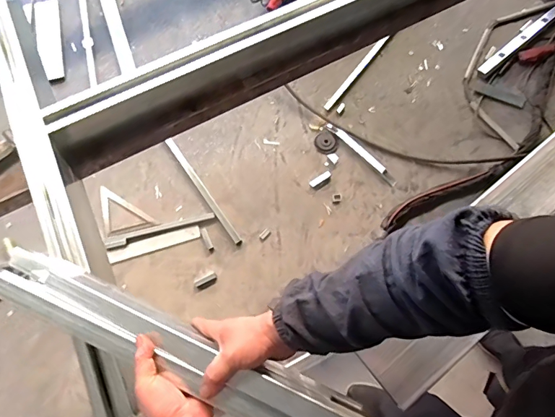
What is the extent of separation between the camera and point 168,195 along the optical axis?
5.190ft

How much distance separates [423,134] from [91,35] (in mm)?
1476

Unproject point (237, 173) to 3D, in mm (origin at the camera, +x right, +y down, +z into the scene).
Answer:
(-148, -136, 1590)

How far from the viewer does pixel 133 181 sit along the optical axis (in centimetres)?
162.3

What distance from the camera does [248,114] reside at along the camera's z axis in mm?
1681

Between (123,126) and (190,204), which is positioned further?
(190,204)

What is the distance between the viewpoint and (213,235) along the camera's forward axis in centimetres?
152.4

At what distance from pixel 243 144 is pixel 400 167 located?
609 mm

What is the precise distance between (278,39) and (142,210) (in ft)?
2.96

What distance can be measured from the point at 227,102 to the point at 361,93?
860 millimetres

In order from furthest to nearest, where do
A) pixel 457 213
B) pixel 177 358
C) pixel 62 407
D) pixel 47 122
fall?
pixel 62 407 → pixel 47 122 → pixel 177 358 → pixel 457 213

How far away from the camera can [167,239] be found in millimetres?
1522

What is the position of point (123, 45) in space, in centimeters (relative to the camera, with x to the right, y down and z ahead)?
(-66.7, -70.6, 181.4)

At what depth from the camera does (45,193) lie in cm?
79.1

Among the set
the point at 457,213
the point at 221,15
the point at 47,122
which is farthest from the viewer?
the point at 221,15

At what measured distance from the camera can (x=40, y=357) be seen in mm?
1475

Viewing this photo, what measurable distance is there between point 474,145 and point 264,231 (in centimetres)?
86.0

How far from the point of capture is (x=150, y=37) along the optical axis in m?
1.83

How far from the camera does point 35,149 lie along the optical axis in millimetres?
819

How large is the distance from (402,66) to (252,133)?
2.195 ft

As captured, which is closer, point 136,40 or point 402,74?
point 402,74

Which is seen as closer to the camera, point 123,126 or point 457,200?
point 123,126

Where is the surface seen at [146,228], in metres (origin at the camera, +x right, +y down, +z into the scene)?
(-0.472, 0.068, 1.539)
